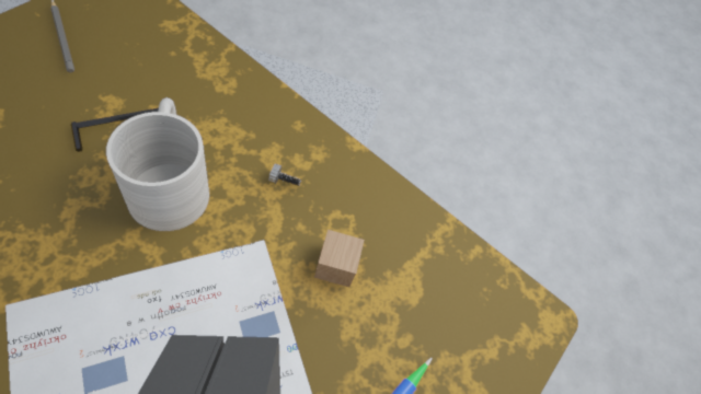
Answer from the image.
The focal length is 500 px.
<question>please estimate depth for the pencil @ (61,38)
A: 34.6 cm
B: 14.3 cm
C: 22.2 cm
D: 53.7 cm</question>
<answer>D</answer>
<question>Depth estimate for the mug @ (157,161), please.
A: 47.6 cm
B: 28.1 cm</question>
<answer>A</answer>
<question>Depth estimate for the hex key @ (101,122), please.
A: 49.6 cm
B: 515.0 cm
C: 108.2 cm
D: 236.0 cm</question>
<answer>A</answer>
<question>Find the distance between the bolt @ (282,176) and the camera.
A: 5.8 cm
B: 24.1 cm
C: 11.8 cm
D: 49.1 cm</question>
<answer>D</answer>
